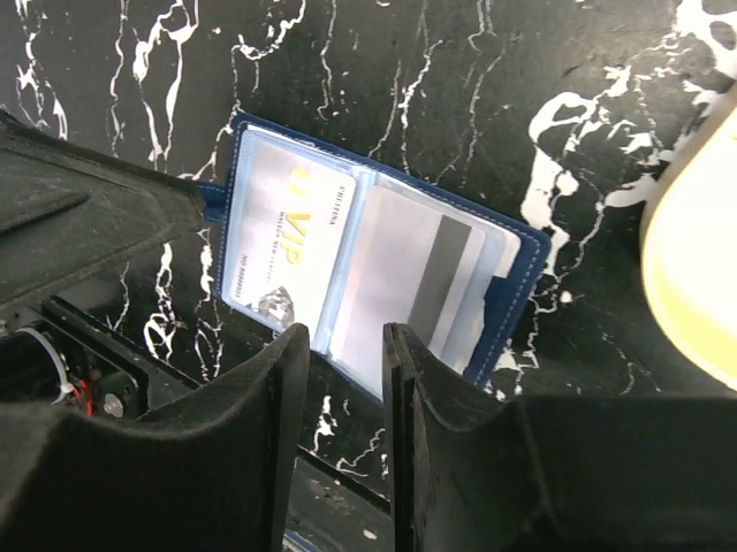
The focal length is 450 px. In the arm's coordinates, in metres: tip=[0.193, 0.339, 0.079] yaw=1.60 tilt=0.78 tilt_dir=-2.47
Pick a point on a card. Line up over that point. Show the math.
Card: pixel (297, 198)
Spot straight below the gripper: (408, 291)
Gap right in the picture: about -0.056 m
Gap up in the picture: about 0.036 m
Picture right, in the arm's axes = (cos(yaw), sin(yaw)) = (cos(1.60), sin(1.60)) = (-0.029, 1.000)
Picture up, in the arm's axes = (-sin(yaw), cos(yaw)) = (-1.000, -0.029)
Move = gap right * picture right + gap up * picture up = -0.056 * (-0.029, 1.000) + 0.036 * (-1.000, -0.029) = (-0.034, -0.057) m
Target = tip + move = (0.193, 0.339) + (-0.034, -0.057) = (0.159, 0.282) m
Length of the move = sqrt((-0.034)^2 + (-0.057)^2) = 0.066 m
Lined up before moving (within 0.02 m)? 0.066 >= 0.02, so no
